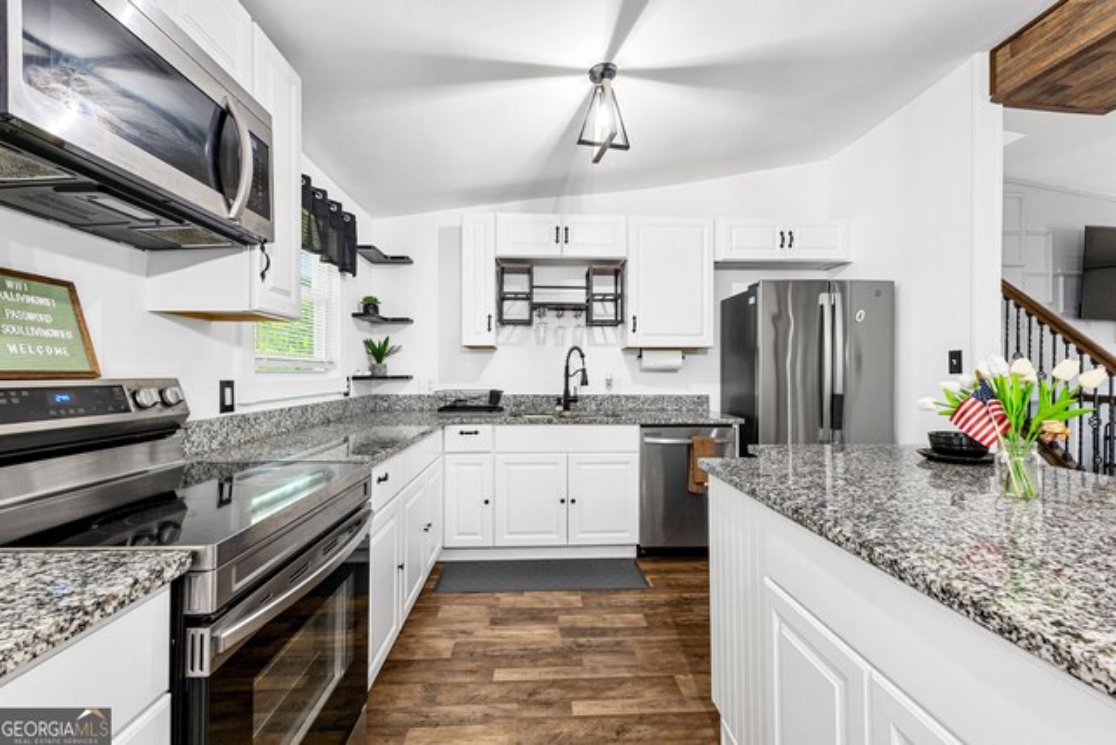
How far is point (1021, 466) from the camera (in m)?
1.162
